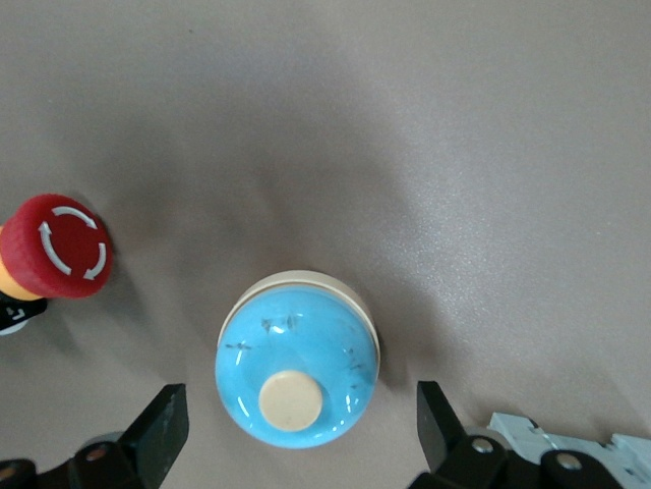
Exercise: find the lateral displacement from the fingertips to the red emergency-stop button at x=55, y=245. A rough figure will do. 8 cm left
